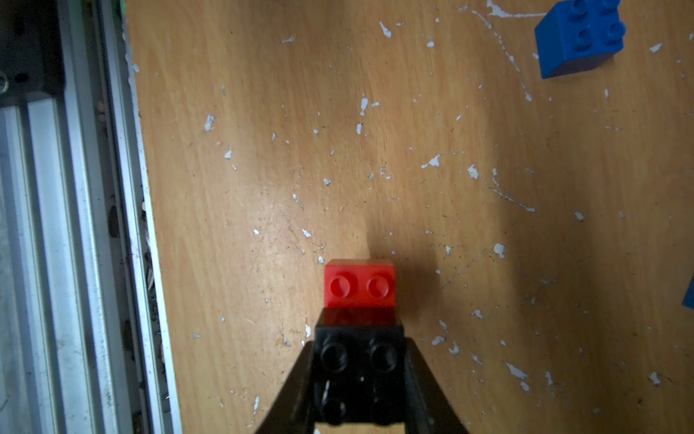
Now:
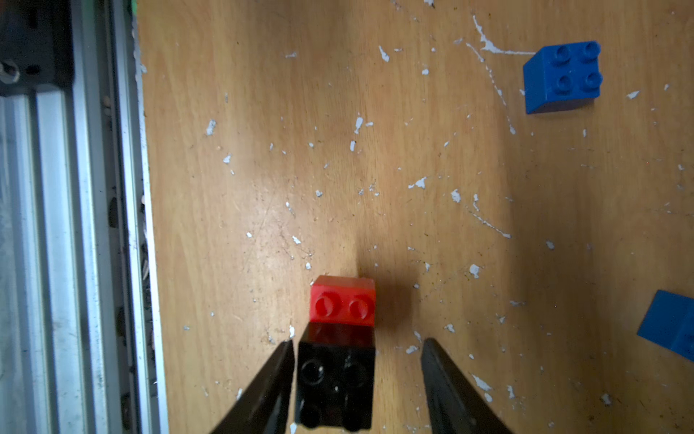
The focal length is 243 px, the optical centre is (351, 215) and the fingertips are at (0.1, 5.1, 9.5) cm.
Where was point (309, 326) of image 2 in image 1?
[325, 311]
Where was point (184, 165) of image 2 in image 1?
[184, 164]
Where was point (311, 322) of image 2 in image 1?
[327, 306]
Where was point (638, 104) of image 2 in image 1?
[662, 57]
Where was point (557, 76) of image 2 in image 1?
[575, 31]
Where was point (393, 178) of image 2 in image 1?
[405, 158]
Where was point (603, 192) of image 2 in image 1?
[632, 155]
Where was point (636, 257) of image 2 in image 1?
[675, 221]
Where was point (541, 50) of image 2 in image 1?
[554, 7]
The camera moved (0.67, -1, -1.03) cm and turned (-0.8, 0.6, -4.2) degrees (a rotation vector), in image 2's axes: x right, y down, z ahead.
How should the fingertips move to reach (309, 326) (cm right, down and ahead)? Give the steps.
In image 1: (325, 311)
Lens distortion: small, but non-square pixels can throw off triangulation
Depth by eye ≈ 10.4 cm
Right of the camera ≈ -1.8 cm
Down from the camera ≈ 4.5 cm
Offset = (right, down, depth) - fingertips = (-1.8, 4.5, 10.4) - (0.1, 5.1, 9.5) = (-1.9, -0.6, 0.9) cm
Would the fingertips close on that exact spot? maybe
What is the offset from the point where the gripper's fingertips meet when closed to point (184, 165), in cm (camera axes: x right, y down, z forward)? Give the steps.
In image 1: (184, 164)
Lens distortion: small
Without the rotation = (184, 164) rotated by (0.8, -0.6, 4.2) degrees = (184, 148)
Shift in y = 148 - 165 = -17 px
Pixels from centre = 148 - 215 = -67 px
Depth = (focal length * move down - pixels from centre * move ahead) / shift = (243 * (-1) - (-67) * (-1.03)) / (-17) = (-243 - 69.01) / (-17) = -312.01 / (-17) = 18.4 cm
Right of the camera ≈ -12.6 cm
Down from the camera ≈ -3.5 cm
Offset = (right, down, depth) - fingertips = (-12.6, -3.5, 18.4) - (0.1, 5.1, 9.5) = (-12.7, -8.6, 8.9) cm
Would the fingertips close on that exact spot? no
